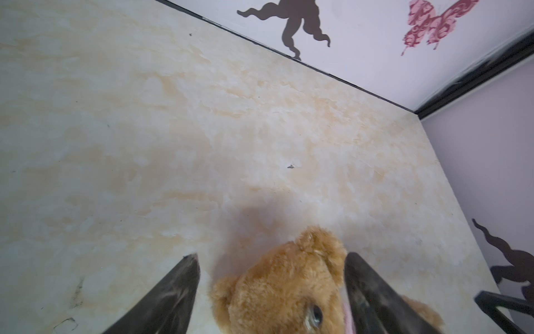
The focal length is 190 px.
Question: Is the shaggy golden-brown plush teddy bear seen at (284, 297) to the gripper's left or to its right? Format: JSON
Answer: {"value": "right"}

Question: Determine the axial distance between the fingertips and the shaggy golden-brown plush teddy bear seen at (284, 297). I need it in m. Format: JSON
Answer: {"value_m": 0.03}

